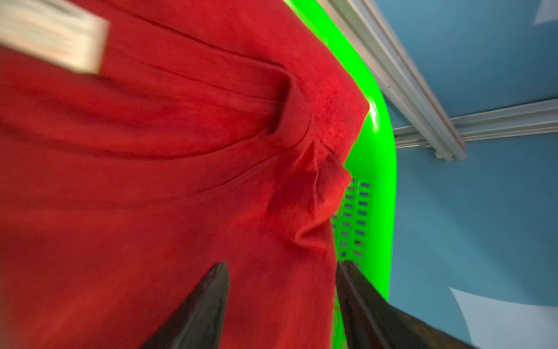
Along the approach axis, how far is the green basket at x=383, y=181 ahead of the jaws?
Along where the gripper points, the separation between its tips and the green basket at x=383, y=181 is 3 in.
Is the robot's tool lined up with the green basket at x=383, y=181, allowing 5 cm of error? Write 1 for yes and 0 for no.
0
